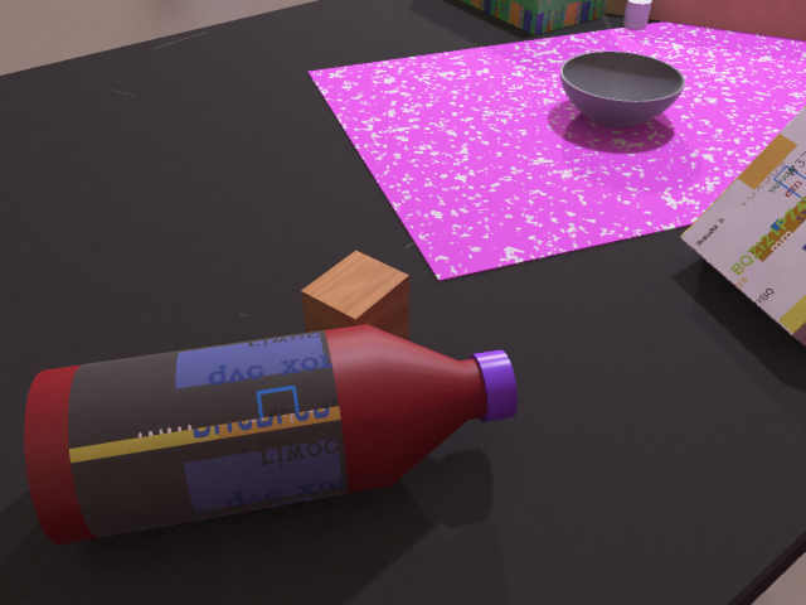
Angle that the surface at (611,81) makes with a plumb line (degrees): 43
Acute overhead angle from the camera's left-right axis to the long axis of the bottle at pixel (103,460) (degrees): 12
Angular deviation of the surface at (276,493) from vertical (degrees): 7
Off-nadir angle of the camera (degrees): 50
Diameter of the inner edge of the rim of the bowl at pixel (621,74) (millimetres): 90
